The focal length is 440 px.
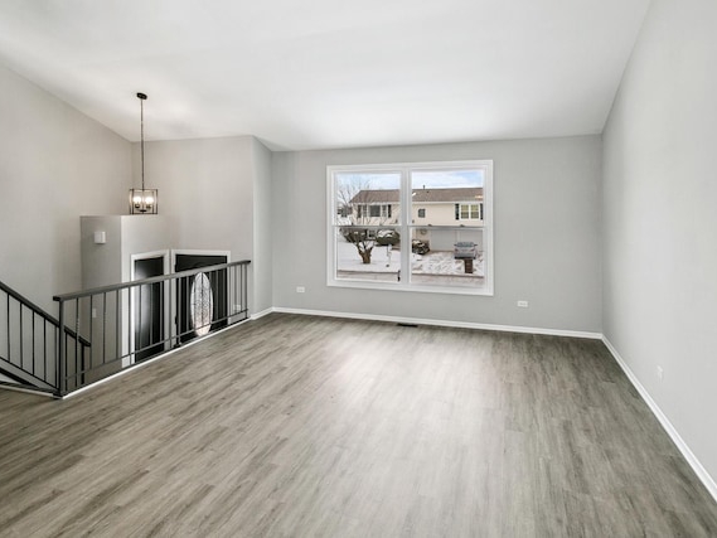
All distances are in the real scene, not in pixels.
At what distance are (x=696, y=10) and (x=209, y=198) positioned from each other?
19.7 ft

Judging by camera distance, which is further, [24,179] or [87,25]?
[24,179]

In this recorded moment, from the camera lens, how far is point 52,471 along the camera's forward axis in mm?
2571

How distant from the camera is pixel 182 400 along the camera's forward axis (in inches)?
146

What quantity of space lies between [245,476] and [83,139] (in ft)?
19.0

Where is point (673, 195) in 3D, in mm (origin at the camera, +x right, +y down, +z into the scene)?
(2157, -501, 3058)

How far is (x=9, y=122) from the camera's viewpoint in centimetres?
516

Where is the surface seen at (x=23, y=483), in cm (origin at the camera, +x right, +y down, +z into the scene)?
(-189, 120, 245)

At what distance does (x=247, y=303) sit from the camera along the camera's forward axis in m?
6.76

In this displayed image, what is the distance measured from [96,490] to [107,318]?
442cm

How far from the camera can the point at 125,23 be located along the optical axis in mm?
4056

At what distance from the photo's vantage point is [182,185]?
6.93m

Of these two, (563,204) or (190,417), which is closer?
(190,417)

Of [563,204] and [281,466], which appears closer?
[281,466]

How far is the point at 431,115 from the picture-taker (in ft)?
17.8

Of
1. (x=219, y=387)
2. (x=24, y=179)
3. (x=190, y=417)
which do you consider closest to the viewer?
(x=190, y=417)

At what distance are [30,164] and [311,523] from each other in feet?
18.7

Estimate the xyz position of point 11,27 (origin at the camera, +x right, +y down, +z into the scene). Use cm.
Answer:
(-341, -238, 429)

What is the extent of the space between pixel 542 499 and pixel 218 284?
5.49 metres

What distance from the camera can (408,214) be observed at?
663cm

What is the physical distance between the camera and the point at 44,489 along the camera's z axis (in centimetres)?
239

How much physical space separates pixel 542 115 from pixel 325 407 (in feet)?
13.8

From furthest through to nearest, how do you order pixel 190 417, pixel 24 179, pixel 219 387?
1. pixel 24 179
2. pixel 219 387
3. pixel 190 417
